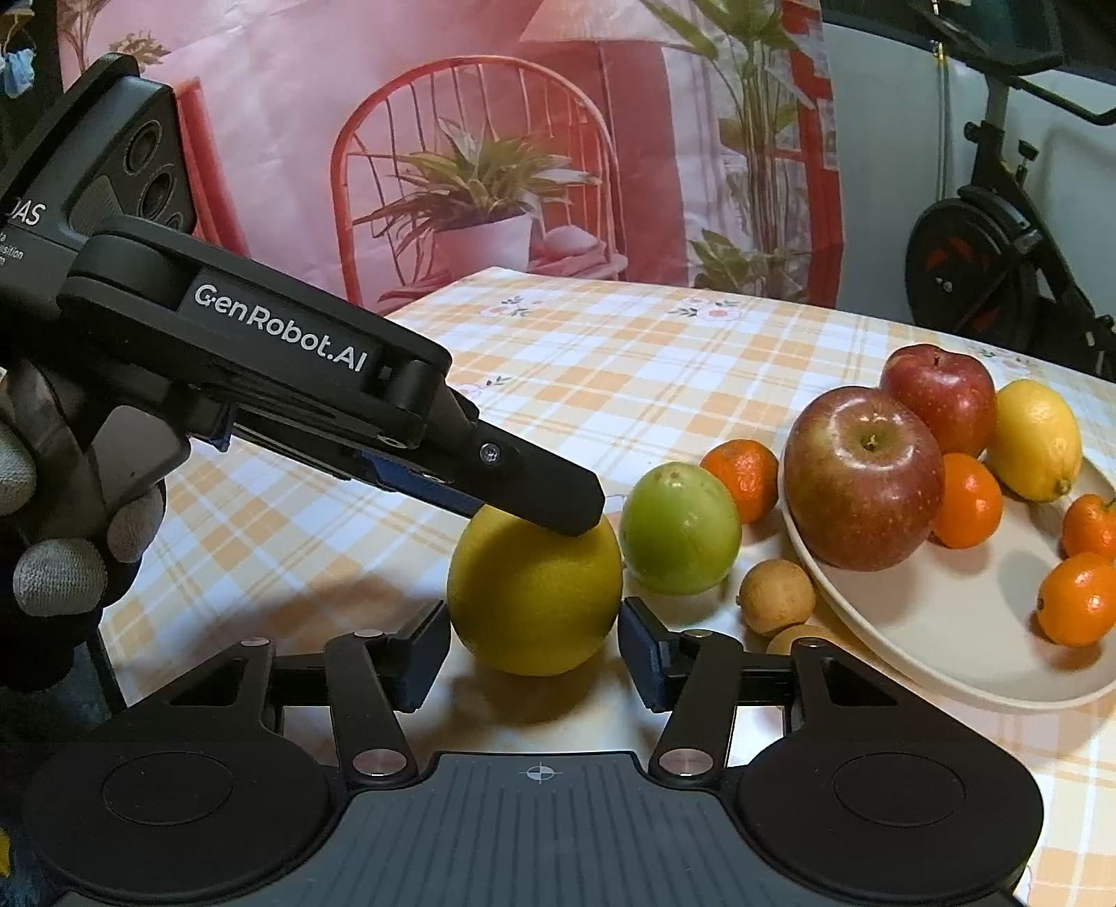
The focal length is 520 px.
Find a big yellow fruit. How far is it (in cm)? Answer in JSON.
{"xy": [532, 596], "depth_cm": 12.5}
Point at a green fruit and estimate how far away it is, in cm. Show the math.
Location: (680, 521)
Edges: (674, 594), (687, 464)
Size in pixels = sqrt((687 - 674)**2 + (594 - 464)**2) = 131 px
Actual size ~ 4.6 cm
Depth = focal length * actual size / size in pixels = 520 * 4.6 / 131 = 18.3 cm
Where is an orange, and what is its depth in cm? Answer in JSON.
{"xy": [970, 511], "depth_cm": 14.9}
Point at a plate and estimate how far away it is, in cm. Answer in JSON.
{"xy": [947, 618], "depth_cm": 14.4}
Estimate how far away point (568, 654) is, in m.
0.131
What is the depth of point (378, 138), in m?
0.538
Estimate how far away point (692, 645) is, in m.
0.096
